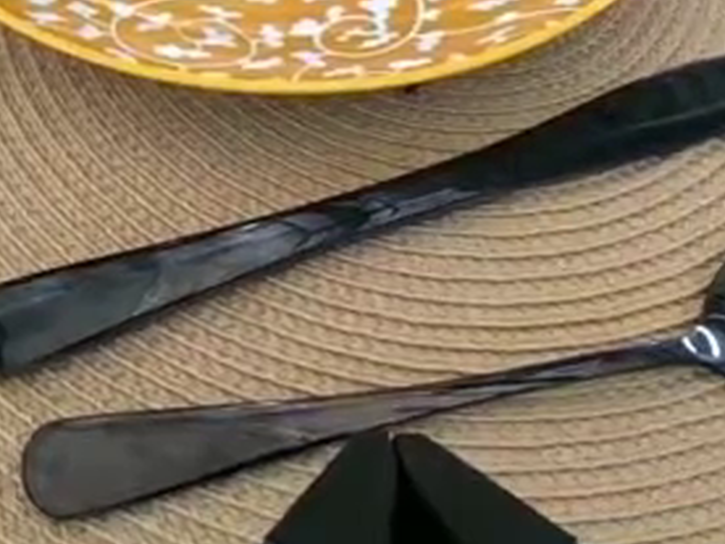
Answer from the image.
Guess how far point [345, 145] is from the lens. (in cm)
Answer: 18.6 cm.
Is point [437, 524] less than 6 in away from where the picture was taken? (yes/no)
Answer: Yes.
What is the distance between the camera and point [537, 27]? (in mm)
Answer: 183 mm.
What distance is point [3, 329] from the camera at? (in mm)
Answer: 155 mm.
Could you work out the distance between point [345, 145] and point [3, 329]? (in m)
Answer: 0.079 m.
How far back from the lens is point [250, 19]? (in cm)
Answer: 19.4 cm.
